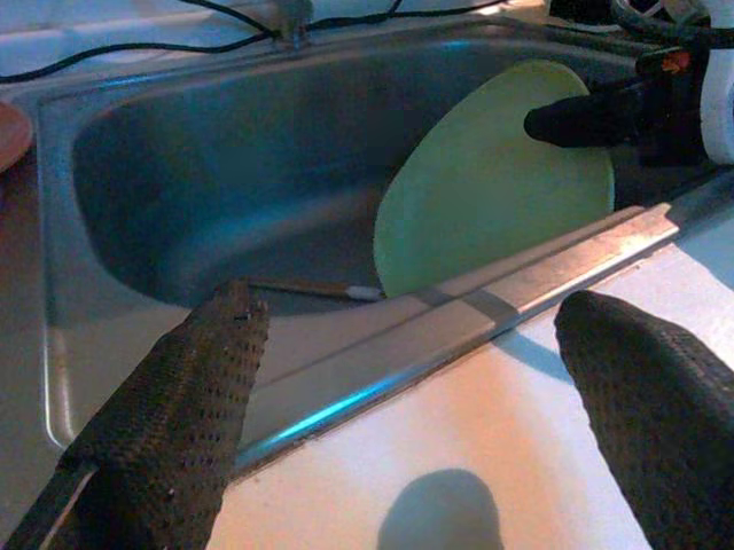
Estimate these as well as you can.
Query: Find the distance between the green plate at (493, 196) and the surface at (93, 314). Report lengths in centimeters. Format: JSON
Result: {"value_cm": 26.1}
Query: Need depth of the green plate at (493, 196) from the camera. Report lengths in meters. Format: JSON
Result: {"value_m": 0.331}
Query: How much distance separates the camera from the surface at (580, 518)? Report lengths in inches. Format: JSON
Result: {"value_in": 4.6}
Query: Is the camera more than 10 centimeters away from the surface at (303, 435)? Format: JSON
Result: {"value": true}
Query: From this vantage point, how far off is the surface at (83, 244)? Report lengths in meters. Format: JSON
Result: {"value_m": 0.208}
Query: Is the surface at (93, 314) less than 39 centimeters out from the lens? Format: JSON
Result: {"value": true}
